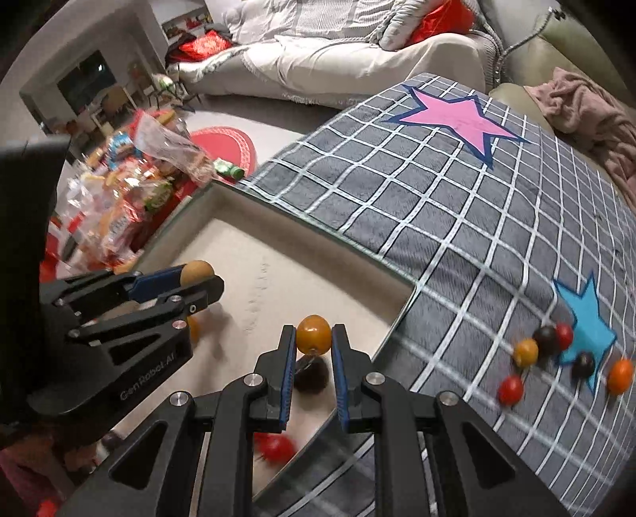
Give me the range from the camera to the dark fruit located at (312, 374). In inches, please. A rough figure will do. 6 in
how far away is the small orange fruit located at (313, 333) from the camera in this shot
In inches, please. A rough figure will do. 5 in
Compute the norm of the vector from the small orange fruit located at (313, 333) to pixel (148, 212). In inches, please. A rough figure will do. 21 in
